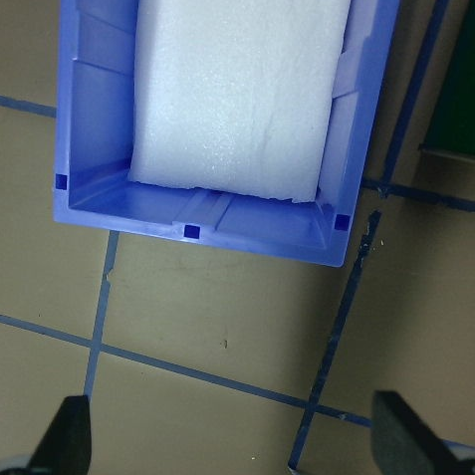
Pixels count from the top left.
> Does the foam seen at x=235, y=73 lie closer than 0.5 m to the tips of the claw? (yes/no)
Yes
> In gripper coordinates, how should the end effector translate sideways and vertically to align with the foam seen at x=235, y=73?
Right by 0.024 m / up by 0.170 m
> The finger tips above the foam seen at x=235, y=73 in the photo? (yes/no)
No
